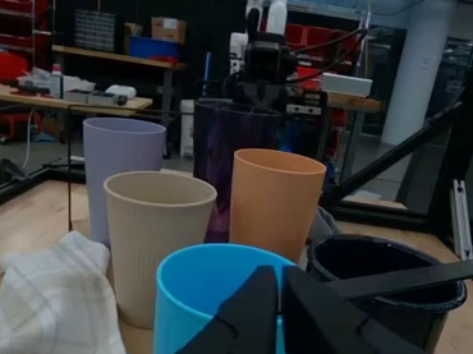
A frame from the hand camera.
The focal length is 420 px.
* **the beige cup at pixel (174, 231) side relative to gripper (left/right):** Left
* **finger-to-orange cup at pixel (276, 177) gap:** 0.210 m
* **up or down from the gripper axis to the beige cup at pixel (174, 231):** Down
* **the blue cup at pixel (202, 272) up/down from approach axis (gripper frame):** 0.067 m down
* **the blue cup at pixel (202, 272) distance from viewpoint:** 0.262 m
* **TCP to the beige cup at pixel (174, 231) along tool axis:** 0.171 m
